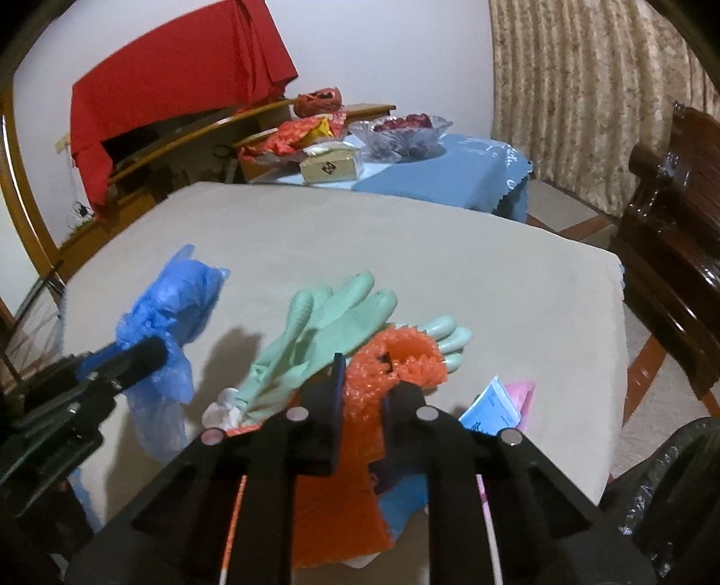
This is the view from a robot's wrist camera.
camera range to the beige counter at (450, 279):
28.1 cm
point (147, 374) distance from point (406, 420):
13.3 cm
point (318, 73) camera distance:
123.8 cm
